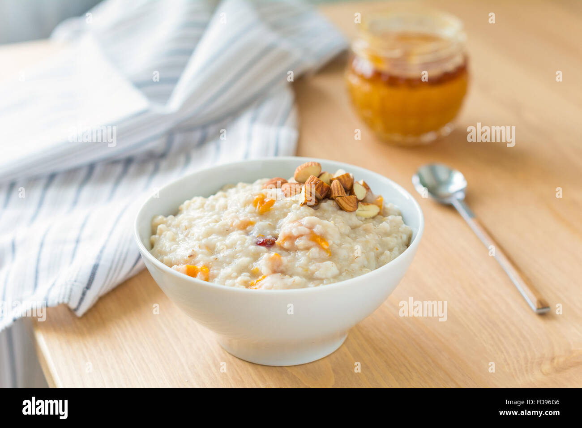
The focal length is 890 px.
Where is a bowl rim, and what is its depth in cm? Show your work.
Location: (277, 291)
Edges: (135, 240), (422, 226)
Apparent size = sqrt((422 - 135)^2 + (240 - 226)^2) = 287 px
Actual size ≈ 13.0 cm
Distance = focal length * actual size / apparent size = 890 * 13.0 / 287 = 40.3 cm
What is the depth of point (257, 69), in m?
0.640
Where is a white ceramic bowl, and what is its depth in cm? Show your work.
Location: (275, 309)
Edges: (142, 255), (389, 292)
Apparent size = sqrt((389 - 142)^2 + (292 - 255)^2) = 250 px
Actual size ≈ 11.5 cm
Distance = focal length * actual size / apparent size = 890 * 11.5 / 250 = 40.9 cm
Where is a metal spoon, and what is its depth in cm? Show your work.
Location: (455, 196)
Edges: (425, 164), (546, 311)
Apparent size = sqrt((546 - 425)^2 + (311 - 164)^2) = 190 px
Actual size ≈ 11.5 cm
Distance = focal length * actual size / apparent size = 890 * 11.5 / 190 = 53.9 cm
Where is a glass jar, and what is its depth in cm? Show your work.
Location: (408, 73)
Edges: (403, 144), (414, 9)
Apparent size = sqrt((414 - 403)^2 + (144 - 9)^2) = 135 px
Actual size ≈ 8.8 cm
Distance = focal length * actual size / apparent size = 890 * 8.8 / 135 = 58.0 cm
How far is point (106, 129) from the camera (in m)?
0.577
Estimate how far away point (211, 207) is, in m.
0.451
